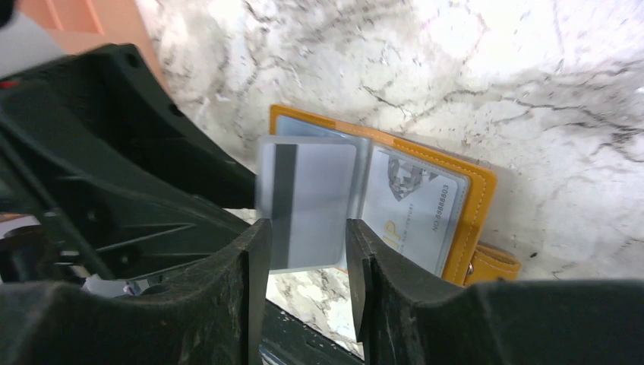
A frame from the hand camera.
1. What's the spatial distance between the point at [292, 89] and the VIP card near [414, 207]? Reply in plain English.
Straight line: 116 mm.
2. What's the spatial distance between the point at [566, 249] and the point at [181, 239]? Reply in plain English.
Straight line: 184 mm.
3. What's the spatial distance between the point at [473, 183] and the point at [32, 58]? Reply in plain English.
Straight line: 213 mm.
